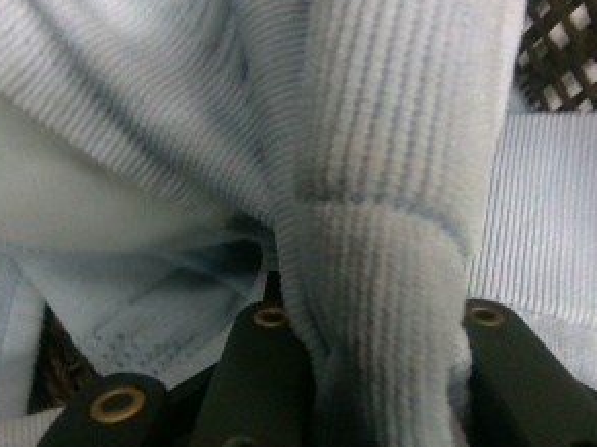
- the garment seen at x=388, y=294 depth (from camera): 0.060 m.
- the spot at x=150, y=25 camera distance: 0.102 m.
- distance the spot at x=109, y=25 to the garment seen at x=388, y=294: 0.085 m.
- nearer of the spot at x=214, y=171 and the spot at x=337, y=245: The spot at x=337, y=245.
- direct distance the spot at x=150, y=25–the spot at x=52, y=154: 0.042 m.
